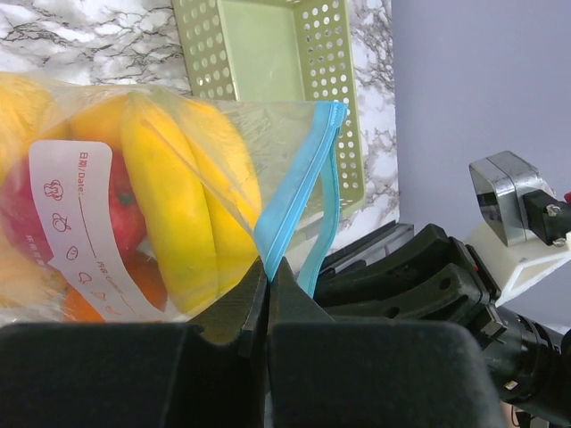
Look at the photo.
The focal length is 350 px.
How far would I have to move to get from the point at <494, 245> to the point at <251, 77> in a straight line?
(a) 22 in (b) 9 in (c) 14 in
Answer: (c) 14 in
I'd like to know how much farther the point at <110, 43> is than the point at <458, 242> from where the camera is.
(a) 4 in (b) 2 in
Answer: (a) 4 in
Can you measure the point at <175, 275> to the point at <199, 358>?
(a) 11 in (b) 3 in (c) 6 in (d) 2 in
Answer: (c) 6 in
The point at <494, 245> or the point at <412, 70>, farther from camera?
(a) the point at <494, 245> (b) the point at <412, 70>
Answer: (b) the point at <412, 70>
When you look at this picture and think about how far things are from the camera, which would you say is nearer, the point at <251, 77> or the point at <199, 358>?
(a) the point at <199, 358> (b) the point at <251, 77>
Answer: (a) the point at <199, 358>
